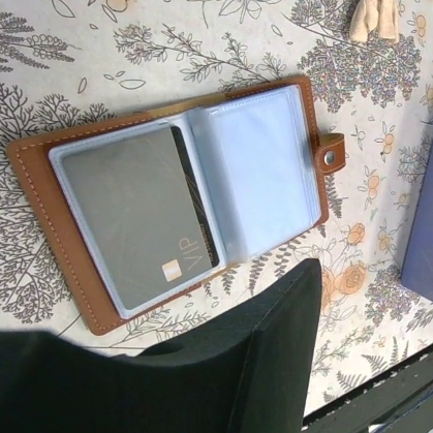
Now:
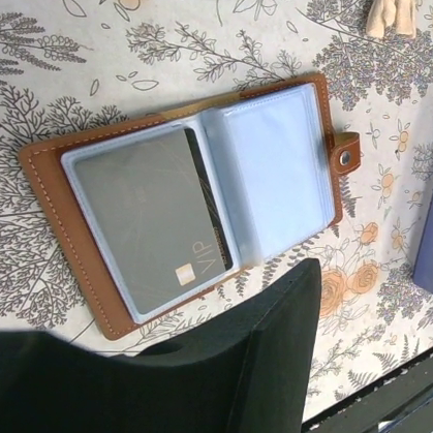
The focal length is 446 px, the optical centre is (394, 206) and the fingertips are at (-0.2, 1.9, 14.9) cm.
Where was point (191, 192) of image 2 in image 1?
[177, 189]
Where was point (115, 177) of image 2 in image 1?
[102, 173]
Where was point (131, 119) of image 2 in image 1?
[118, 117]
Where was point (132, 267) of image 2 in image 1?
[119, 262]
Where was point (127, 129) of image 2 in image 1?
[114, 126]
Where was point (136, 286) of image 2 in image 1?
[123, 282]
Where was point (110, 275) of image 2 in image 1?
[96, 270]
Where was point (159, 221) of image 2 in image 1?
[146, 217]
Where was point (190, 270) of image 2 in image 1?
[176, 266]
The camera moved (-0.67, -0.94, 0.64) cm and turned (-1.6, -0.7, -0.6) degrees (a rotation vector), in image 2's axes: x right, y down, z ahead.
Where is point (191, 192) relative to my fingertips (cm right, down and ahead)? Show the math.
Match in image 1: (177, 189)
Lens distortion: small
Corrected for the turn = (177, 189) rotated by (1.6, 0.7, 0.6) degrees = (184, 174)
Disparity in y = 174 − 192 = -18 px
Pixels from centre = 174 − 206 = -32 px
Depth = (focal length × move down − pixels from centre × move ahead) / disparity = (446 × (-0.94) − (-32) × 0.64) / (-18) = (-419.24 − (-20.48)) / (-18) = -398.76 / (-18) = 22.2 cm
Right of the camera = (x − centre x) × depth / focal length = (191 − 394) × 22.2 / 446 = -10.1 cm
Down from the camera = (y − centre y) × depth / focal length = (192 − 206) × 22.2 / 446 = -0.7 cm
Offset = (right, down, depth) − fingertips = (-10.1, -0.7, 22.2) − (-0.2, 1.9, 14.9) = (-9.9, -2.6, 7.3) cm
Would closing now pinch that exact spot? no
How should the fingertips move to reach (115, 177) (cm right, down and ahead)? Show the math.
Match in image 1: (102, 173)
Lens distortion: small
Corrected for the turn = (102, 173) rotated by (1.6, 0.7, 0.6) degrees = (109, 158)
Disparity in y = 158 − 177 = -19 px
Pixels from centre = 158 − 206 = -48 px
Depth = (focal length × move down − pixels from centre × move ahead) / disparity = (446 × (-0.94) − (-48) × 0.64) / (-19) = (-419.24 − (-30.72)) / (-19) = -388.52 / (-19) = 20.4 cm
Right of the camera = (x − centre x) × depth / focal length = (115 − 394) × 20.4 / 446 = -12.8 cm
Down from the camera = (y − centre y) × depth / focal length = (177 − 206) × 20.4 / 446 = -1.3 cm
Offset = (right, down, depth) − fingertips = (-12.8, -1.3, 20.4) − (-0.2, 1.9, 14.9) = (-12.6, -3.2, 5.5) cm
Would closing now pinch that exact spot? no
